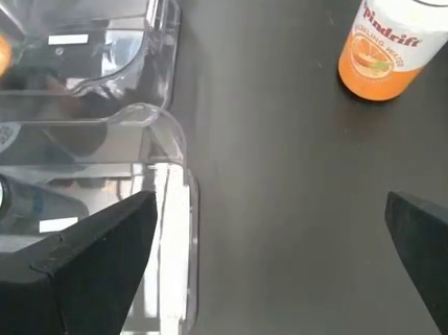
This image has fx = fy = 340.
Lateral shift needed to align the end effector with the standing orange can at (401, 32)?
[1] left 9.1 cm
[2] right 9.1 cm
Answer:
2
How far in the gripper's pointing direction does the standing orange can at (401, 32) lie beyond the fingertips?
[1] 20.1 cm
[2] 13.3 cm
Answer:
2
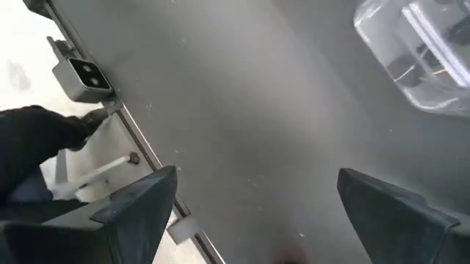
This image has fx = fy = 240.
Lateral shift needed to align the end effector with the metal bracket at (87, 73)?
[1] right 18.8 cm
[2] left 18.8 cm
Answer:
2
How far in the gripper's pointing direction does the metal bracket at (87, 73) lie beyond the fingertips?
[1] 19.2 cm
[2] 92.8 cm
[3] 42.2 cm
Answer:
1
